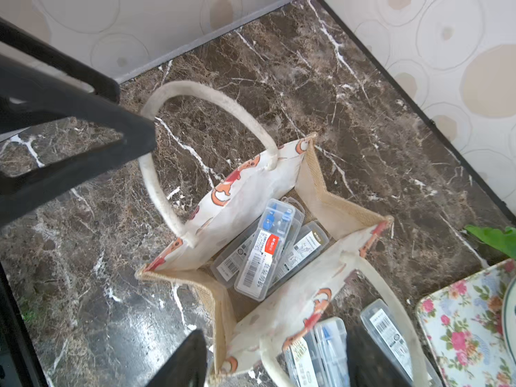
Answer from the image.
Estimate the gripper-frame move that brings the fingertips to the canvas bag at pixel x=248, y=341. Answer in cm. 3.0 to the left, 13.5 down, 9.6 forward
